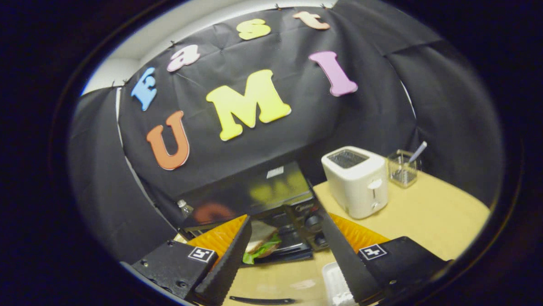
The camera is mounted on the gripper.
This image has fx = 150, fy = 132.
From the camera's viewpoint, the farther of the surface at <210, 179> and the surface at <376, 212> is the surface at <210, 179>.
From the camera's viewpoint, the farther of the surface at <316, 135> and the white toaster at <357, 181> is the surface at <316, 135>.
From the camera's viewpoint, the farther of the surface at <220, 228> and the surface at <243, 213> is the surface at <243, 213>.
